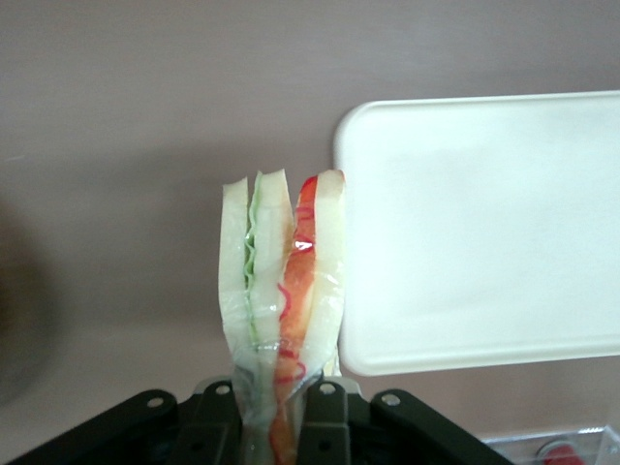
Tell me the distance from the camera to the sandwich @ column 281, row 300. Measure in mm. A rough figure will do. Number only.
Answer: 136
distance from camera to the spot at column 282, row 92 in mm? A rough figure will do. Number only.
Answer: 302
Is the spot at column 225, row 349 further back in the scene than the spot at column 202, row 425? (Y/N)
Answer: Y
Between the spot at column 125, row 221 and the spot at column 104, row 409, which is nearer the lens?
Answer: spot at column 125, row 221
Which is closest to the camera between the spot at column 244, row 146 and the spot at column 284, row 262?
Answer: spot at column 284, row 262
